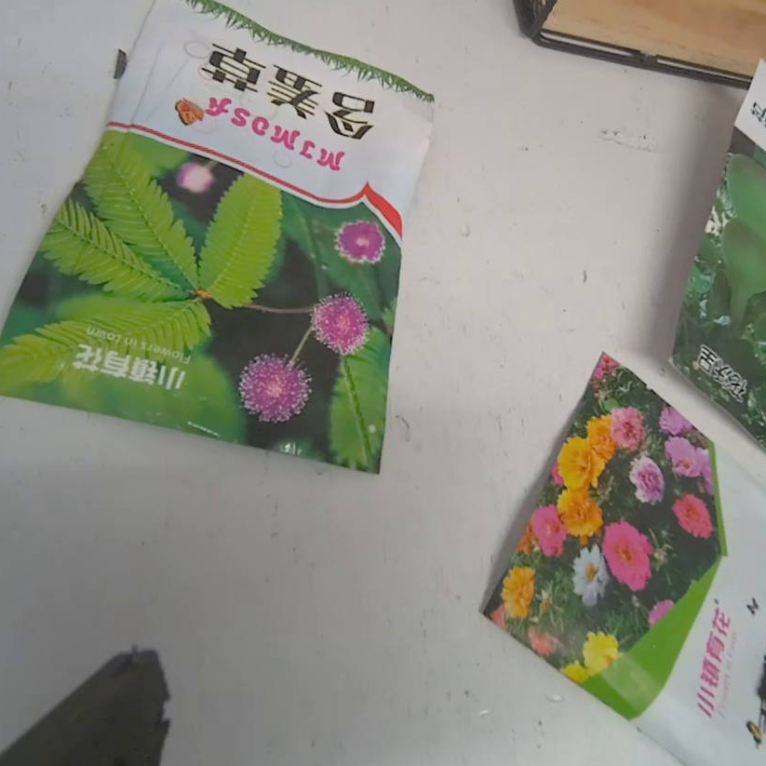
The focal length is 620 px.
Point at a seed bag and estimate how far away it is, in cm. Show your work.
Pixel: (206, 299)
Endpoints: (76, 185), (400, 254)
Span in the image = √((400 − 76)² + (254 − 185)²) = 331 px
True span ≈ 10.5 cm
Distance from the camera = focal length × true span / span in the image = 620 × 10.5 / 331 = 19.7 cm
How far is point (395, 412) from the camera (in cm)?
20.1
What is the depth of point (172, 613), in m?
0.158
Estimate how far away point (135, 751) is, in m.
0.084
